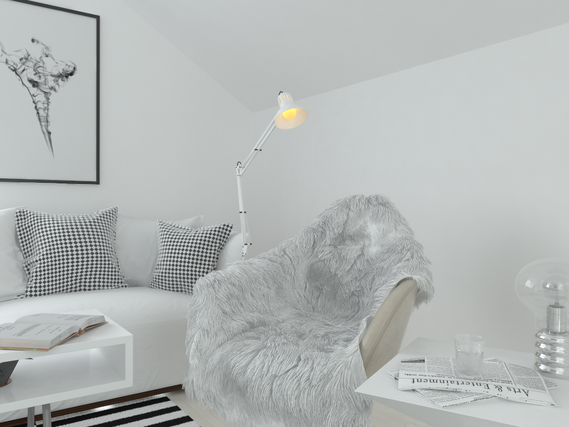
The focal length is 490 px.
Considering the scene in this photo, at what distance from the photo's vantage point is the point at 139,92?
130 inches

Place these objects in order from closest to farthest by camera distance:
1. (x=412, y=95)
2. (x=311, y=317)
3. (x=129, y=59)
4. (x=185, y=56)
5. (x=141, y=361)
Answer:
(x=311, y=317), (x=141, y=361), (x=412, y=95), (x=129, y=59), (x=185, y=56)

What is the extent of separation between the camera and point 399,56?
2481 millimetres

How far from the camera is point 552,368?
116 centimetres

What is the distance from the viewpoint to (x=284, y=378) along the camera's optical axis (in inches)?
55.9

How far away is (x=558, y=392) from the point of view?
107cm

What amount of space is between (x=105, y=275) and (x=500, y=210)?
77.4 inches

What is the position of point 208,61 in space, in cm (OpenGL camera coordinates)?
(-53, 105, -342)

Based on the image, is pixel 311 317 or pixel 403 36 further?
pixel 403 36

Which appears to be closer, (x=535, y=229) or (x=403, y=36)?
(x=535, y=229)

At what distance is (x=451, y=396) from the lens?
1.03 metres

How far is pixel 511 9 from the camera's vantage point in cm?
194

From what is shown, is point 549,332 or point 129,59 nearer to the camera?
point 549,332

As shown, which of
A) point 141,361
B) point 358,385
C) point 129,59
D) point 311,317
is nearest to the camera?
point 358,385

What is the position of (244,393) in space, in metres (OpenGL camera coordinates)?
(-0.12, -0.54, -1.49)

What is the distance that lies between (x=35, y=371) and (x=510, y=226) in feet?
6.17

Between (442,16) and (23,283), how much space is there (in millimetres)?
2309

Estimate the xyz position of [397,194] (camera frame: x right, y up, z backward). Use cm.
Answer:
(59, 10, -260)

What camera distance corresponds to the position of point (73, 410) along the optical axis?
2.11 meters

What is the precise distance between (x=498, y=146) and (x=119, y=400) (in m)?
2.01

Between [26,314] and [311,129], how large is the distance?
1946 mm

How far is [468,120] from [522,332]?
948 millimetres

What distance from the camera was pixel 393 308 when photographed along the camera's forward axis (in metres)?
1.40
